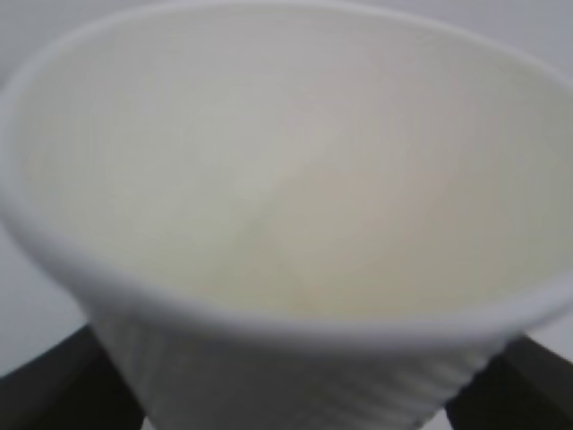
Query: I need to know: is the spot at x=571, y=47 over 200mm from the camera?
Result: Yes.
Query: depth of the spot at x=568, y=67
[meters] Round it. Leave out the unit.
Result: 0.37
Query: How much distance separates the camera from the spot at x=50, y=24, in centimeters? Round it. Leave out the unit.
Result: 29
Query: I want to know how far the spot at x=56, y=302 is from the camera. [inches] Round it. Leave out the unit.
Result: 7
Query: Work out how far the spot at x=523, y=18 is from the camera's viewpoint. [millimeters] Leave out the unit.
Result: 333
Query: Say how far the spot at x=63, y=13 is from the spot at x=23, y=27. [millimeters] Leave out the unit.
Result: 27
